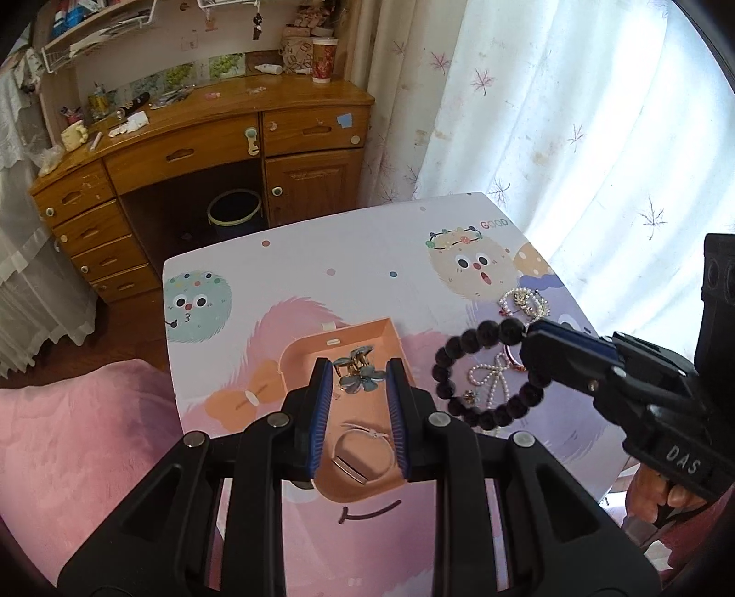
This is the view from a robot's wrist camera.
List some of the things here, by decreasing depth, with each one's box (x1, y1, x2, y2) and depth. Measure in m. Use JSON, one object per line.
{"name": "black trash bin", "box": [207, 189, 266, 240], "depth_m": 1.058}
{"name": "wooden desk", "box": [30, 75, 374, 302], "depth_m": 0.760}
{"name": "red paper cup", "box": [311, 38, 338, 83], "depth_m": 0.679}
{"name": "orange plastic tray", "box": [278, 318, 407, 503], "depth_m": 0.293}

